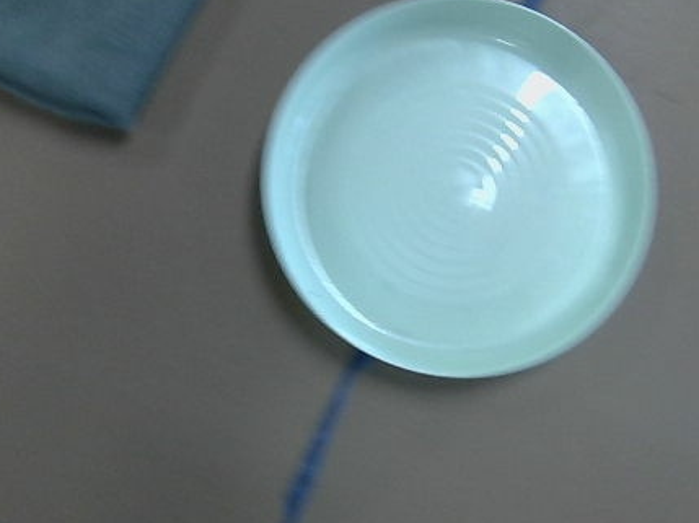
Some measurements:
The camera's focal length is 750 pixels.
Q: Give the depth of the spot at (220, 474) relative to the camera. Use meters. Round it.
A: The spot at (220, 474) is at a depth of 0.35 meters.
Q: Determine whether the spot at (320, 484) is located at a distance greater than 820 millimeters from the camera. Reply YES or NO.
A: NO
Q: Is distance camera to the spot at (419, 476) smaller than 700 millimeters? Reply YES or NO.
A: YES
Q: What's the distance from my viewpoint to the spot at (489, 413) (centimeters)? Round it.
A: The depth of the spot at (489, 413) is 36 centimeters.
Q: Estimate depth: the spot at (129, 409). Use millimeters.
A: The camera sees the spot at (129, 409) at a depth of 349 millimeters.
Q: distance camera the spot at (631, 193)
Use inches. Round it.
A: The camera is separated from the spot at (631, 193) by 14 inches.
